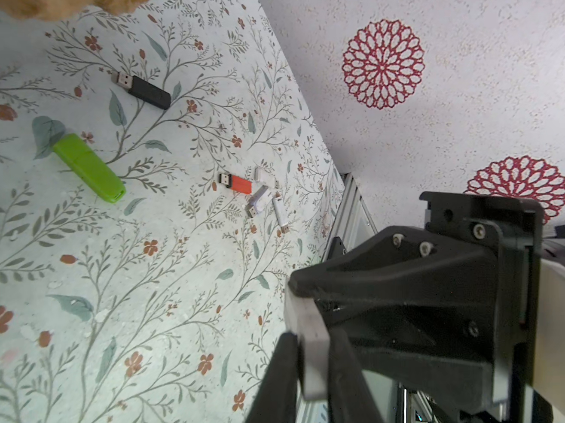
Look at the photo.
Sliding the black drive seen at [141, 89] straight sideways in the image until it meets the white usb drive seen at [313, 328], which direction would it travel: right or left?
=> right
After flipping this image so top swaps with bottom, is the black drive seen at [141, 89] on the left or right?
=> left
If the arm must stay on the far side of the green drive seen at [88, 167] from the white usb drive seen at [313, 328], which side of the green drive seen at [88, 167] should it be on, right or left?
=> left
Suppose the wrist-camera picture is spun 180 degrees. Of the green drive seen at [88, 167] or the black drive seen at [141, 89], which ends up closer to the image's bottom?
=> the black drive
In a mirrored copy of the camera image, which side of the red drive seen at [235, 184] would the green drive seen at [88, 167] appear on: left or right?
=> right
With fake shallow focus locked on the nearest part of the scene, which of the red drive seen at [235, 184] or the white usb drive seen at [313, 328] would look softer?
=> the red drive
